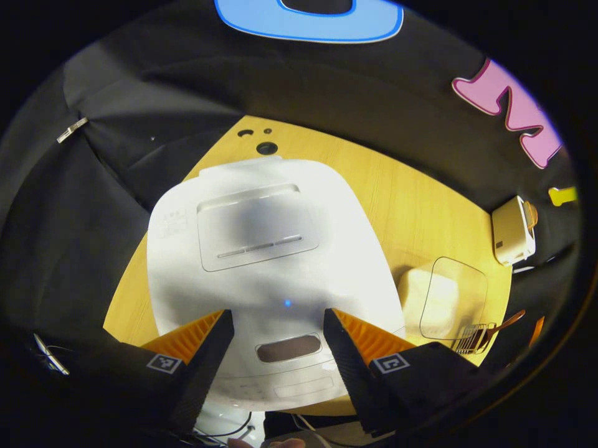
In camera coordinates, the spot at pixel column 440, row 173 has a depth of 46.8 centimetres.
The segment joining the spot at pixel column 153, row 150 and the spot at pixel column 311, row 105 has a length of 54.5 centimetres.
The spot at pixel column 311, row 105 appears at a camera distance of 39.9 centimetres.
